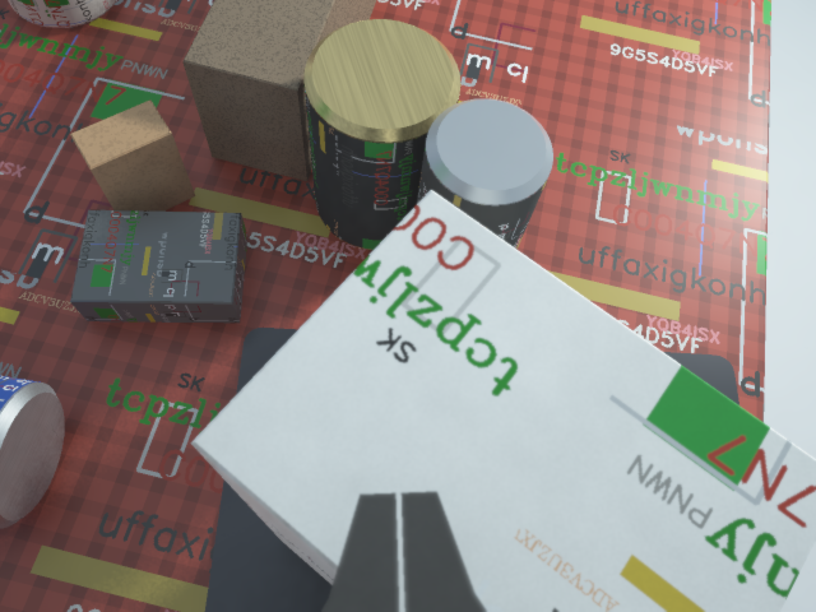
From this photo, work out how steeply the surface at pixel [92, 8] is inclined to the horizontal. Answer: approximately 90°
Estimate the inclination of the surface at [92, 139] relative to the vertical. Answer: approximately 90°
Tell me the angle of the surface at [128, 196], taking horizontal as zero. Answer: approximately 90°
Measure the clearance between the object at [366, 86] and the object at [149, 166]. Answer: approximately 3 in
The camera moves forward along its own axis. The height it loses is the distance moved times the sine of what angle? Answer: approximately 66°
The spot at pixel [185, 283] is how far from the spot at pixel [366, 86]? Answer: approximately 5 in
